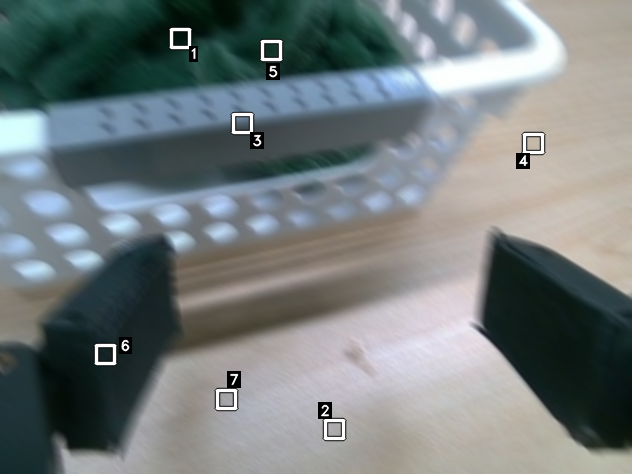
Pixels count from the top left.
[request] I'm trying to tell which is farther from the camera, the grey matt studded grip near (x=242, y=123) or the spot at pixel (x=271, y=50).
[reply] the spot at pixel (x=271, y=50)
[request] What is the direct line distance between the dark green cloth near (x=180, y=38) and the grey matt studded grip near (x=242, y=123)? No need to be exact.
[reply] ~0.08 meters
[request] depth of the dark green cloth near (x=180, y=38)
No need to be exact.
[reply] ~0.15 meters
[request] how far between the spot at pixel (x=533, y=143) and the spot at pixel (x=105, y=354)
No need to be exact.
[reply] ~0.21 meters
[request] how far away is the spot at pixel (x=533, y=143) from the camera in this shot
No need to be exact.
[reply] ~0.21 meters
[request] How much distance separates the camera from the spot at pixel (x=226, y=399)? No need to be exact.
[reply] ~0.13 meters
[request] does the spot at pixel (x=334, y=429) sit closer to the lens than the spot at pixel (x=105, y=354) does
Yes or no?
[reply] no
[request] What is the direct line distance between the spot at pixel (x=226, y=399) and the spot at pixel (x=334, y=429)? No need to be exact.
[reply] ~0.03 meters
